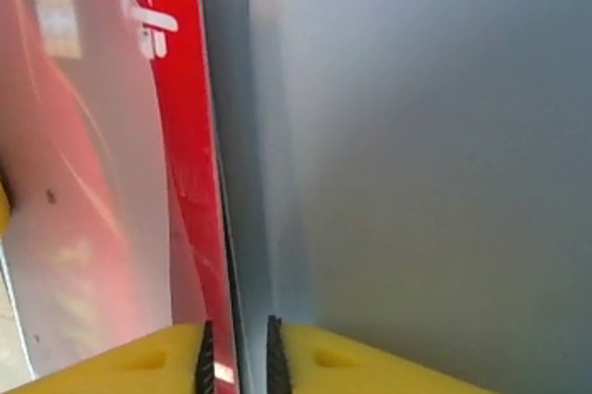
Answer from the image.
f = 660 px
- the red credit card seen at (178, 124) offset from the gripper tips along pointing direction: 0.5in.
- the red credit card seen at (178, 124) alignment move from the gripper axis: 0.3in to the left; 1.2in up.
